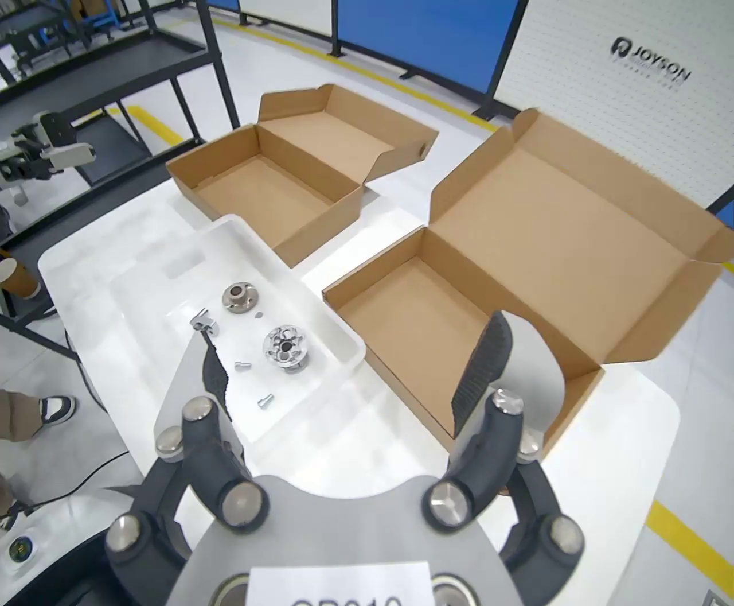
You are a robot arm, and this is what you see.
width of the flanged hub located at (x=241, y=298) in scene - 50mm
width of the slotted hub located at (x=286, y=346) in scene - 54mm
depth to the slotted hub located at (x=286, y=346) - 363mm
